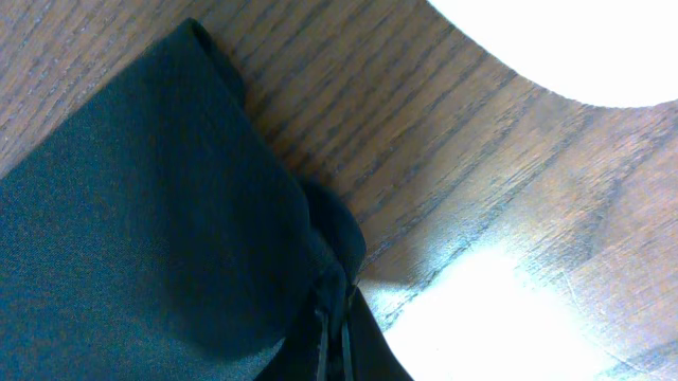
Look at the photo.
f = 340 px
- camera depth of the point at 302,137: 9 centimeters
- the point at 438,206 distance from lens: 9 centimeters
- the point at 366,39 z distance from camera: 8 centimeters
- the point at 517,58 observed depth: 8 centimeters
- nearer of the point at 296,339 and the point at 157,215: The point at 296,339
- the point at 184,62 depth from viewpoint: 8 centimeters
